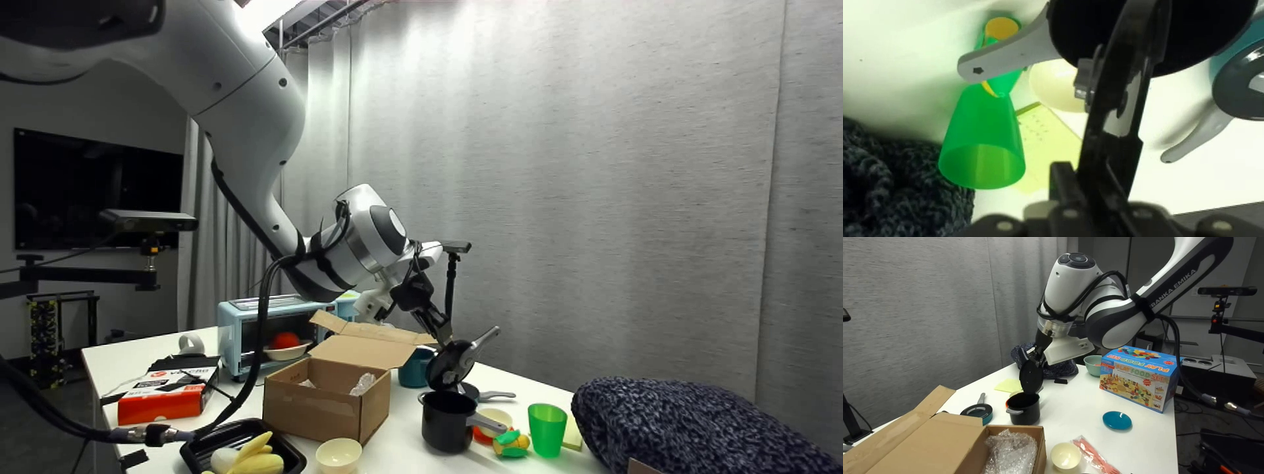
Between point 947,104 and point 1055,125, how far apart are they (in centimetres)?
11.5

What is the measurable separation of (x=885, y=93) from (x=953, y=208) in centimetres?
13.2

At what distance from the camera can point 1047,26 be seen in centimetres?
29.7

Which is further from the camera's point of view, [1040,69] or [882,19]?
[1040,69]

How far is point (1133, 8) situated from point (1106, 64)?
2.3cm

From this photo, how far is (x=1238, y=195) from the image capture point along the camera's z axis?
0.642m

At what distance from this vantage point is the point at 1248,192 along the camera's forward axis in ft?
2.088

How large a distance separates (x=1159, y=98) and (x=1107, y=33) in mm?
154

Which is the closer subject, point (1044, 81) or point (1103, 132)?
point (1103, 132)

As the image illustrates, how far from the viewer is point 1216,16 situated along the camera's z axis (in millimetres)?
312

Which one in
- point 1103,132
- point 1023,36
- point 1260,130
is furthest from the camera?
point 1260,130

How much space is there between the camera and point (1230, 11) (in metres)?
0.301

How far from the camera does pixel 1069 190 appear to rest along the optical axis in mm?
146

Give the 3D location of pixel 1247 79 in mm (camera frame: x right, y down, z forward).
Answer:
(155, -31, 410)

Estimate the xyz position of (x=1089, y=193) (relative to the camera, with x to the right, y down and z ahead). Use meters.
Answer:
(0.011, 0.024, 0.152)

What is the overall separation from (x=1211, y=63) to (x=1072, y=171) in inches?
12.19

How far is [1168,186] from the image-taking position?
0.616 metres

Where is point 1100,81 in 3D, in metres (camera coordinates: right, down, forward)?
(0.015, -0.012, 0.159)

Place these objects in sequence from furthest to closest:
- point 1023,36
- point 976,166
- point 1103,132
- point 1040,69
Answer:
point 976,166 > point 1040,69 > point 1023,36 > point 1103,132

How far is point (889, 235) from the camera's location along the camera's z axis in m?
0.378

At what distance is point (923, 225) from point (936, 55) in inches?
6.03

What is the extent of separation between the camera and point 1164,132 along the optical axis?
520mm

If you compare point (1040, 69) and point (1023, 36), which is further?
point (1040, 69)
